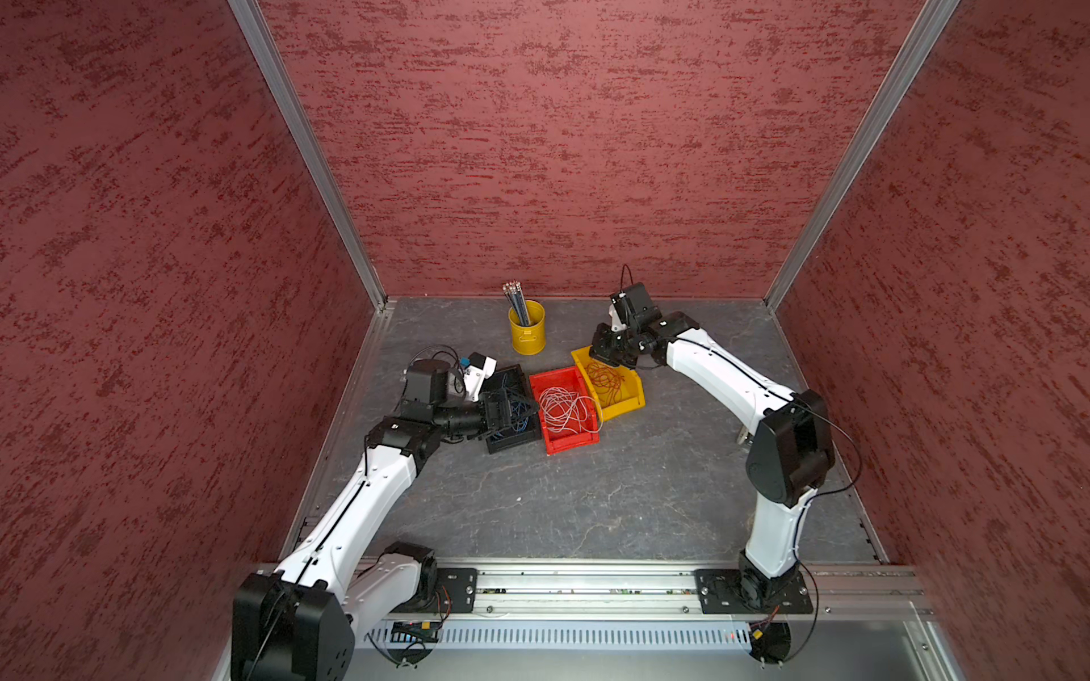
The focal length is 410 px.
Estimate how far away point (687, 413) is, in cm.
98.9
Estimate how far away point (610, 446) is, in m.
0.949
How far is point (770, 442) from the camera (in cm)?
48.6
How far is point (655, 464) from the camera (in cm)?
92.0
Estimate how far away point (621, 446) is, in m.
0.945
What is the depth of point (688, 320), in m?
0.656
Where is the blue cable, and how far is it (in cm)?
(517, 409), 94.9 cm
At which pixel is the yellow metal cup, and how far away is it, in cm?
(531, 339), 104.4 cm
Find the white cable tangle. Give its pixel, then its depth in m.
(582, 476), 0.898 m
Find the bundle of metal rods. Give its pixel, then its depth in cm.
(514, 289), 100.7 cm
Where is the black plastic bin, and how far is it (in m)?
(523, 415), 0.697 m
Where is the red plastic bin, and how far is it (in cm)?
(569, 417), 97.2 cm
